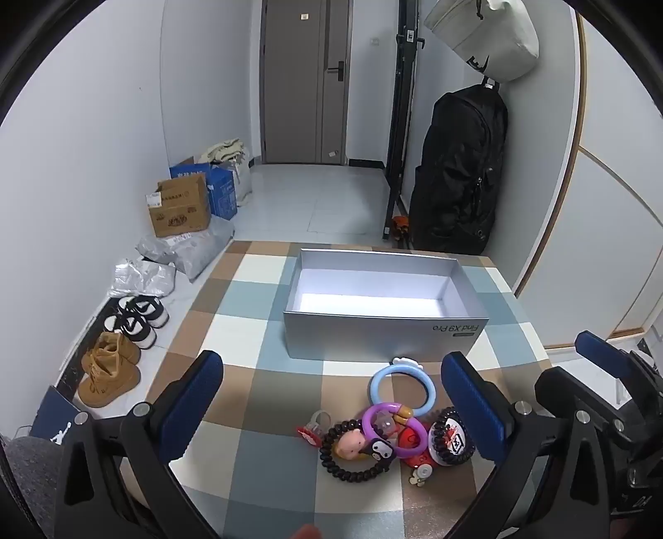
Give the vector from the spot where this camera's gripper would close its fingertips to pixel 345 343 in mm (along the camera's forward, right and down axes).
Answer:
(89, 13, 18)

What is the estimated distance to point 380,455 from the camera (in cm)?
13.9

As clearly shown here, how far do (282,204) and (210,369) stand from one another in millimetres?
1586

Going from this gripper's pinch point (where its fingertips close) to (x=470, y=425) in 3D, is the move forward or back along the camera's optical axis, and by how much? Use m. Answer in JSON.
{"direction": "back", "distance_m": 0.057}

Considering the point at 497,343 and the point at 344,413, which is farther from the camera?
the point at 497,343

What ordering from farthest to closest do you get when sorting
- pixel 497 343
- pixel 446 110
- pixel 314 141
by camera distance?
1. pixel 314 141
2. pixel 446 110
3. pixel 497 343

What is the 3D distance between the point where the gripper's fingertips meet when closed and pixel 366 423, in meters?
0.077

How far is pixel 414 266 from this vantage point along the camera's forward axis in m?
0.280

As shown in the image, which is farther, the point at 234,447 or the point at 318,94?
the point at 318,94

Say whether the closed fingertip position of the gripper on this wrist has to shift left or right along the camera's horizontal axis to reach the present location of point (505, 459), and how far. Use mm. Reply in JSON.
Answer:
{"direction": "right", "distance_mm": 47}

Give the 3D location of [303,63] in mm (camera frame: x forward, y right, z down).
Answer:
(1697, -256, -2022)

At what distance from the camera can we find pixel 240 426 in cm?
17.8

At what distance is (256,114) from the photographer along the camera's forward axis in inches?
79.19

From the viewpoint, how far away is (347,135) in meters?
2.173

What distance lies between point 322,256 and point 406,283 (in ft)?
0.342

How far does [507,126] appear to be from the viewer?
0.387 metres

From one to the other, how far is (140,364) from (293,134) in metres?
2.335

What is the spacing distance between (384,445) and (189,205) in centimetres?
111.7

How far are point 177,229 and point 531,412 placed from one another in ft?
4.010

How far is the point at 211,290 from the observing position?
305mm

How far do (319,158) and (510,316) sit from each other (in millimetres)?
2459

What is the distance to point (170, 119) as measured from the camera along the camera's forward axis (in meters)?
0.936

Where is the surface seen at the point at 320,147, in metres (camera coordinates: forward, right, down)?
(2.272, -0.102, -1.329)

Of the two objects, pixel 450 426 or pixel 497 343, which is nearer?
pixel 450 426

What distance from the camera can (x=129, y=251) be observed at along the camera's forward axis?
846 mm

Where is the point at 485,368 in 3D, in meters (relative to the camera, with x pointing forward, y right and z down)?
(0.225, 0.165, 0.091)

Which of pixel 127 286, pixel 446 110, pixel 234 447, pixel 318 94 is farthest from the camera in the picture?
pixel 318 94
